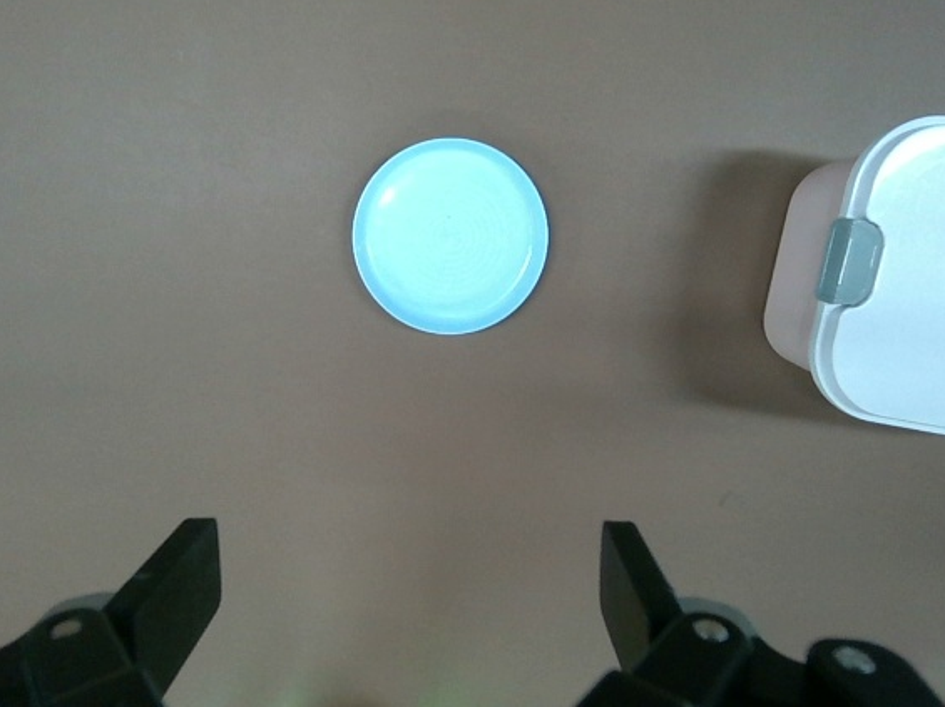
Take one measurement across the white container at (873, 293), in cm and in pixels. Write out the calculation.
Actual size ~ 21.2 cm
Edge pixels: (872, 146), (872, 420)
Size in pixels = 420 - 146 = 274 px
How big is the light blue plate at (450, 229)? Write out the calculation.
Actual size ~ 18.4 cm
Edge pixels: (450, 139), (450, 333)
Size in pixels = 333 - 139 = 194 px
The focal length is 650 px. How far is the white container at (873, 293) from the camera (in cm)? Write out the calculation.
Distance = focal length * actual size / size in pixels = 650 * 21.2 / 274 = 50.3 cm
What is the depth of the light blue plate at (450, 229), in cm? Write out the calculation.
Distance = focal length * actual size / size in pixels = 650 * 18.4 / 194 = 61.6 cm
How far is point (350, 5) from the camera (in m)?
0.603
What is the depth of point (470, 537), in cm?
67.6
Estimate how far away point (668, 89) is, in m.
0.617
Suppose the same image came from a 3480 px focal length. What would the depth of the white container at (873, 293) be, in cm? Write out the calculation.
Distance = focal length * actual size / size in pixels = 3480 * 21.2 / 274 = 269.3 cm
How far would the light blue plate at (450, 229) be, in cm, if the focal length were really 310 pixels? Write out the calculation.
Distance = focal length * actual size / size in pixels = 310 * 18.4 / 194 = 29.4 cm
